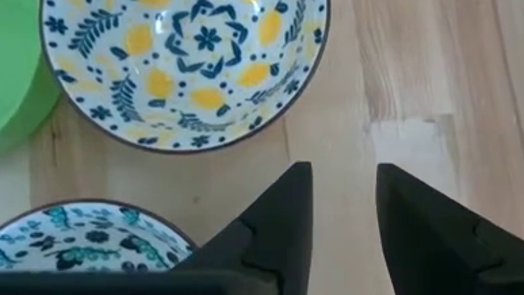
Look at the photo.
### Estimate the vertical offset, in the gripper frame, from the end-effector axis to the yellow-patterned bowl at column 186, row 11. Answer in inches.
up by 0.8 inches

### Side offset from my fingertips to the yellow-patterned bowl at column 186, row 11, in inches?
left by 2.8 inches

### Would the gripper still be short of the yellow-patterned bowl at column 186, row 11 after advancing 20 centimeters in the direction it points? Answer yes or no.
no

